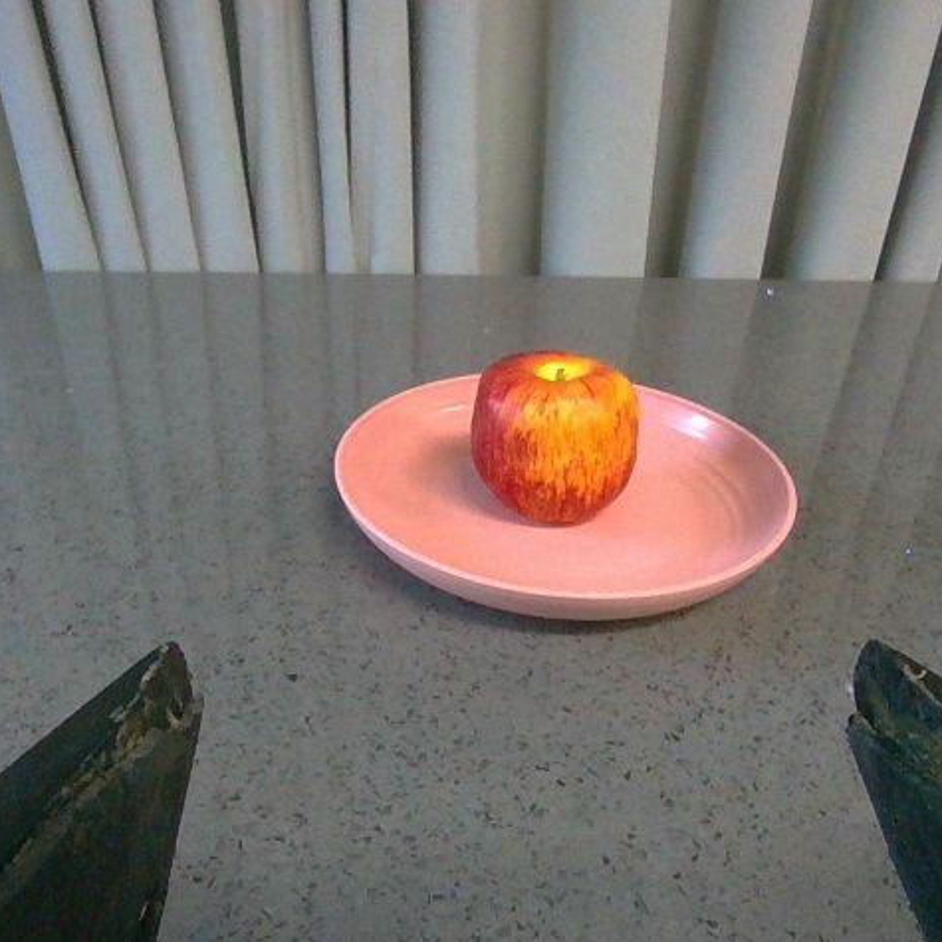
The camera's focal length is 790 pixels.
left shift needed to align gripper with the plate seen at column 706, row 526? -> No
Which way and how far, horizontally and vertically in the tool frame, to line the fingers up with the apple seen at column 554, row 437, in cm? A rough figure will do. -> Right by 4 cm, then down by 7 cm
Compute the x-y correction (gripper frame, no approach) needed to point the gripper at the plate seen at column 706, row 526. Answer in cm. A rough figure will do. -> Right by 11 cm, then down by 11 cm
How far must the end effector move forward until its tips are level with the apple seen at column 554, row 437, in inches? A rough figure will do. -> 8 in
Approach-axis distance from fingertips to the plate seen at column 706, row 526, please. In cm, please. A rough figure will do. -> 21 cm
